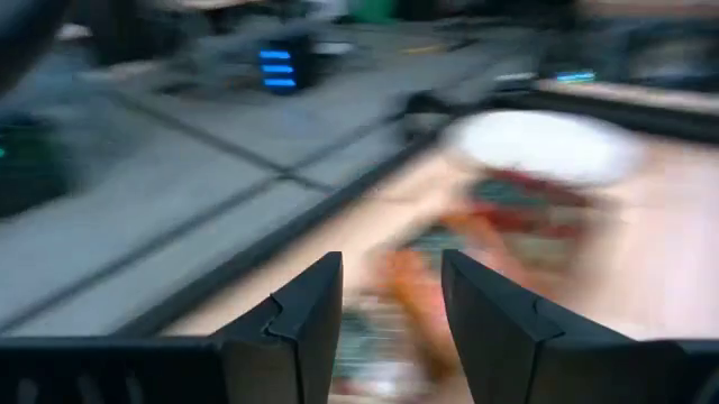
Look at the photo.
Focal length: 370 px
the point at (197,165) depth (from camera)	2386 mm
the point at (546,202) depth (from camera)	242 mm
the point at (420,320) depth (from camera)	194 mm
